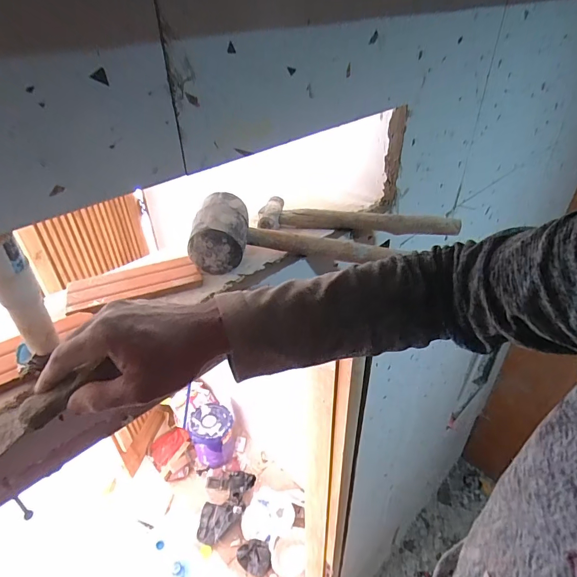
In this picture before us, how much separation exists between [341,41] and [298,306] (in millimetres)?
275

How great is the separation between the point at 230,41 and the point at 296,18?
18.6cm

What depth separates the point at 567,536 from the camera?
0.233m

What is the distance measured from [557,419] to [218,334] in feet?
0.822

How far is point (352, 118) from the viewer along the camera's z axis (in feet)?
1.534

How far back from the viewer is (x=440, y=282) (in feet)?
1.143

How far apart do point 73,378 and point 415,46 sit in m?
0.531

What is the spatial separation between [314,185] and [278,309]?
0.348 meters

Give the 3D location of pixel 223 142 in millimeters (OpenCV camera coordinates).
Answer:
(-59, -132, 353)

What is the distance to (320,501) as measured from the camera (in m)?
1.336

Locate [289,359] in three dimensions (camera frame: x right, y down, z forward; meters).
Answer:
(0.001, 0.064, 0.354)

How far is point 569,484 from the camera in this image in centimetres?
23.6

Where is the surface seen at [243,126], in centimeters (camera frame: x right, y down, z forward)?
(-4.2, -15.1, 36.4)

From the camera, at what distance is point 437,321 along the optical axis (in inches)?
14.21

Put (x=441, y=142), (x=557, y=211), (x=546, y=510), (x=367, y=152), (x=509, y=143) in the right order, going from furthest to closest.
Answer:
1. (x=557, y=211)
2. (x=509, y=143)
3. (x=441, y=142)
4. (x=367, y=152)
5. (x=546, y=510)

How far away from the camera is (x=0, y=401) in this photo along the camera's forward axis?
0.341 meters

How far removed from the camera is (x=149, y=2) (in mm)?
264

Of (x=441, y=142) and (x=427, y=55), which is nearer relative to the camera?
(x=427, y=55)

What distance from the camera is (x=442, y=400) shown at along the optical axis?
6.569ft

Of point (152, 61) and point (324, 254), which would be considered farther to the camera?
point (324, 254)

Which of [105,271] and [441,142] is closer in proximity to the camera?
[105,271]

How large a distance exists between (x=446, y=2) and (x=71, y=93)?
49.1cm

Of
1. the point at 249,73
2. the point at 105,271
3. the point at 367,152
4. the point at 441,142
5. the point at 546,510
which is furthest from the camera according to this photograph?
the point at 441,142
